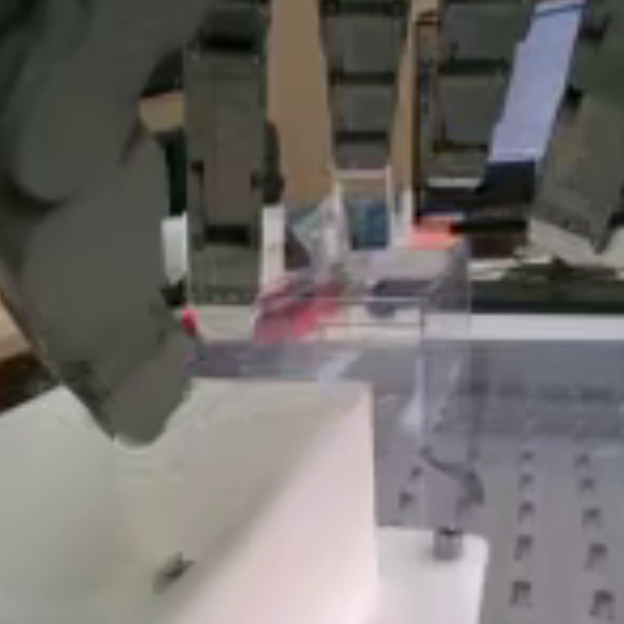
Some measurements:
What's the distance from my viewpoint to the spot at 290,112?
2931 millimeters
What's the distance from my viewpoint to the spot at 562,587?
183 millimeters
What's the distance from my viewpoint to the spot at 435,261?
474 millimeters
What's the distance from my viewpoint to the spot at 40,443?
161 millimeters
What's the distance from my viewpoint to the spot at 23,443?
162 millimeters
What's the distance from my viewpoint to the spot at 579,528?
213 millimeters
